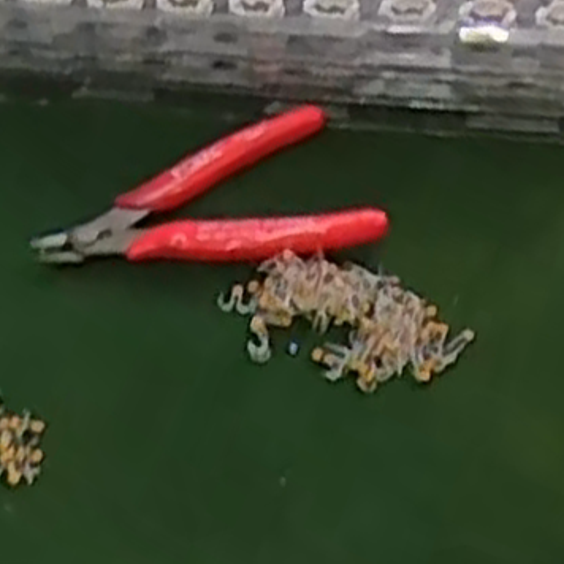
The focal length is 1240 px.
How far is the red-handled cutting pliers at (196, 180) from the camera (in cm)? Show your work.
Edges: (33, 249), (387, 216)
Actual span across the line of sight ≈ 13.3 cm
Apparent span = √((387 − 33)² + (249 − 216)²) = 356 px
Distance = focal length × actual span ÷ apparent span = 1240 × 13.3 ÷ 356 = 46.3 cm
